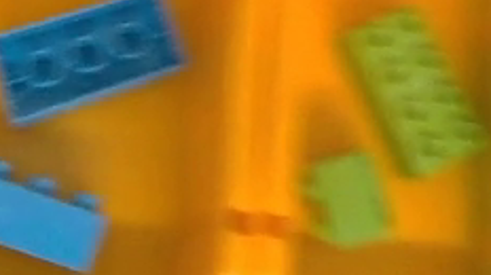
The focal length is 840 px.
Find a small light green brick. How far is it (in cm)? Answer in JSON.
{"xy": [424, 113], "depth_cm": 32.7}
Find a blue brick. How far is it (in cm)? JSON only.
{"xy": [58, 64], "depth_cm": 29.3}
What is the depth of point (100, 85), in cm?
29.6
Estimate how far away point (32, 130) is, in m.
0.305
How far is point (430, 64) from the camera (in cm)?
33.6
